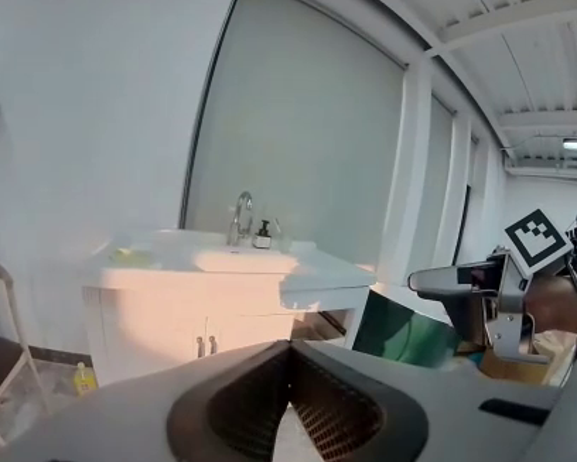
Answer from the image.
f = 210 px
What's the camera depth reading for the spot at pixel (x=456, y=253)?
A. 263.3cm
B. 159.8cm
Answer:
A
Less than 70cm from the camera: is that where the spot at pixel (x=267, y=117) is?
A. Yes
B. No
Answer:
B
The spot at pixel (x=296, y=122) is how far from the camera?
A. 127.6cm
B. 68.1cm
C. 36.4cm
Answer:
A
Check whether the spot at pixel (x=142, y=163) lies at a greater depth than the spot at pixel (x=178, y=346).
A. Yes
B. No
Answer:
A
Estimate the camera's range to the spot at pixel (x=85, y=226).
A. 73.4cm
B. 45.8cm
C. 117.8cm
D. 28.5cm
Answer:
A
